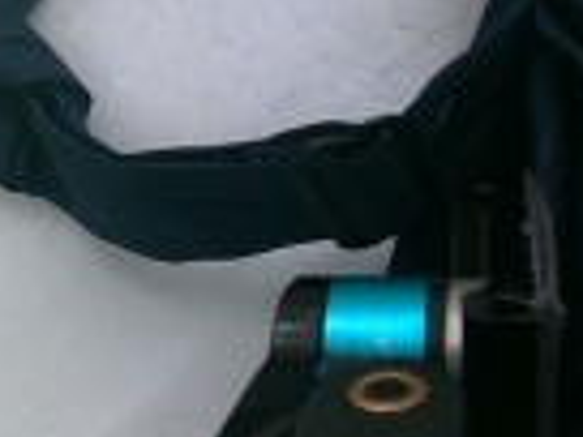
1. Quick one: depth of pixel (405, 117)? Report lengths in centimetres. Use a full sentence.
The camera is separated from pixel (405, 117) by 9.0 centimetres.
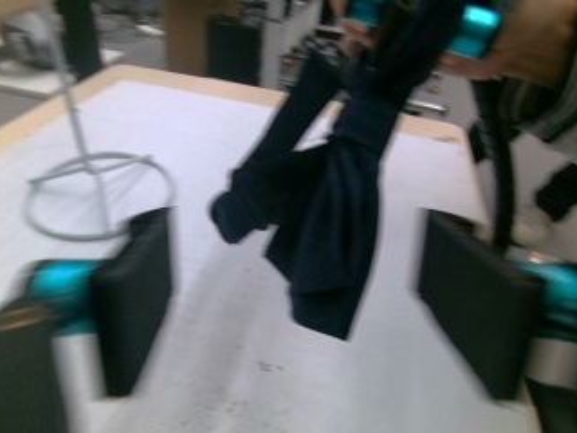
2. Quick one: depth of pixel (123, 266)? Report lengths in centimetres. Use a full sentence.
The camera is separated from pixel (123, 266) by 6.7 centimetres.
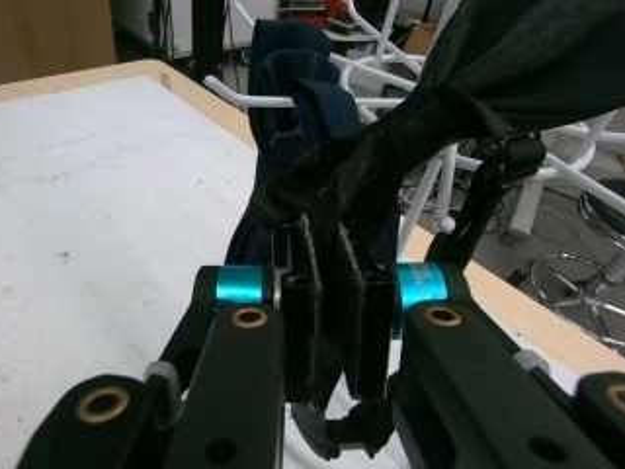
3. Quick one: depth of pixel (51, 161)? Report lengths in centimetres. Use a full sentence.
The camera is separated from pixel (51, 161) by 43.0 centimetres.
